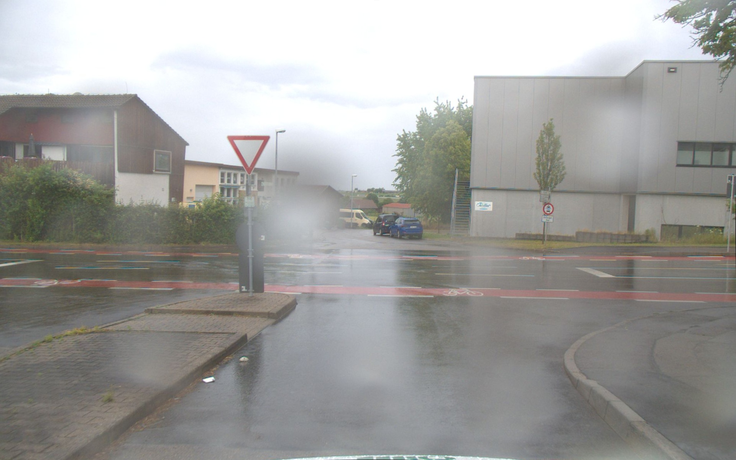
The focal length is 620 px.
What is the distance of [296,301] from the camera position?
475 inches

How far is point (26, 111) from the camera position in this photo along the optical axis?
40496mm

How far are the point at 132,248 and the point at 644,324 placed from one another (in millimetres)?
24966

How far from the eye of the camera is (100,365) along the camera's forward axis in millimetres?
6239

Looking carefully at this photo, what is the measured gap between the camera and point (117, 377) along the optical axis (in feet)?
19.1

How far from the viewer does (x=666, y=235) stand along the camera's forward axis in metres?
35.8

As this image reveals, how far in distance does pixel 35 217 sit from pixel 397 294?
2285 cm

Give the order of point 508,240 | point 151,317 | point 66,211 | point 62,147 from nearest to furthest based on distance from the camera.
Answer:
1. point 151,317
2. point 66,211
3. point 508,240
4. point 62,147

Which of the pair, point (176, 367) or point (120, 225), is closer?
point (176, 367)

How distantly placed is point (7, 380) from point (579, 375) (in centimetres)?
529

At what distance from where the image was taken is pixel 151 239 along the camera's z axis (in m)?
30.1

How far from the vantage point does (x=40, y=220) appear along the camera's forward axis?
2943 centimetres

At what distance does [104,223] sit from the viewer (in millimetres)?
29923

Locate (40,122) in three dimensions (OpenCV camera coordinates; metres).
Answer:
(-21.67, -6.44, 40.24)

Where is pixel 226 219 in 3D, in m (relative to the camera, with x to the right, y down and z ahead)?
(-7.62, -0.34, 32.05)

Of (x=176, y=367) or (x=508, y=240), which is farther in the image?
(x=508, y=240)

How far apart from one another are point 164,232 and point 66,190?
191 inches

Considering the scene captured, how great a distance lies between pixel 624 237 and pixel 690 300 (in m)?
24.4

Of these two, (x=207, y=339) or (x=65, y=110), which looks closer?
(x=207, y=339)

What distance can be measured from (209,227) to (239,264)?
2603 mm

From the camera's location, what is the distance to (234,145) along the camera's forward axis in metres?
11.9

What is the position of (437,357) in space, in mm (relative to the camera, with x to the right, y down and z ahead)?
(770, 1512, 7494)

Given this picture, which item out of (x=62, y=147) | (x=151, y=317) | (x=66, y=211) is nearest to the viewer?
(x=151, y=317)
